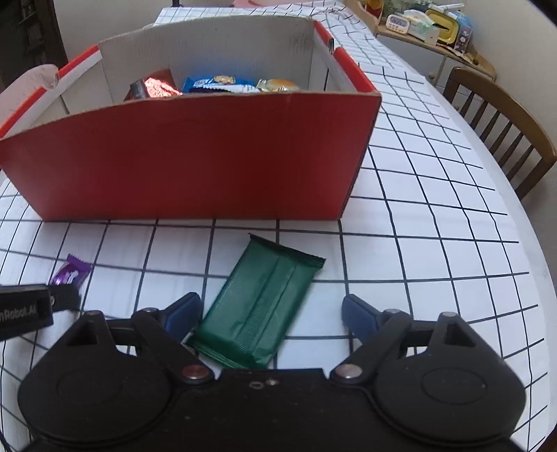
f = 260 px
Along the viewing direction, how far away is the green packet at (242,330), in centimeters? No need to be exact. ~14 cm
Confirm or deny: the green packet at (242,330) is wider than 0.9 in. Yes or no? yes
